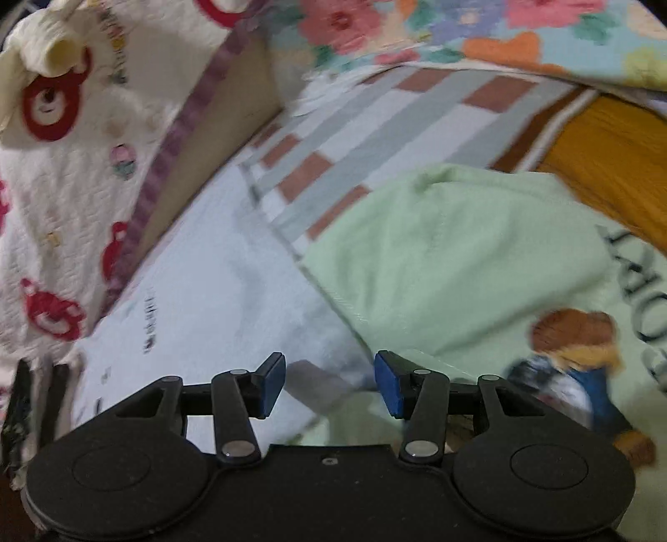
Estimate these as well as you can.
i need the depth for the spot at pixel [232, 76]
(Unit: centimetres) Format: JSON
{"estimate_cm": 51.2}

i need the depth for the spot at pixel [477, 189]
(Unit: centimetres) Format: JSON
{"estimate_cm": 13.6}

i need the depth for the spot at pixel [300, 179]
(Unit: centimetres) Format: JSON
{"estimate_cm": 35.3}

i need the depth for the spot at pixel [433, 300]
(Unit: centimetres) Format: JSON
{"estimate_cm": 13.4}

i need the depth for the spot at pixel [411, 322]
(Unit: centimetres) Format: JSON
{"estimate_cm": 14.1}

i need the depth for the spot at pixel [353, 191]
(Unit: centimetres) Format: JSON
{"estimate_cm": 27.5}

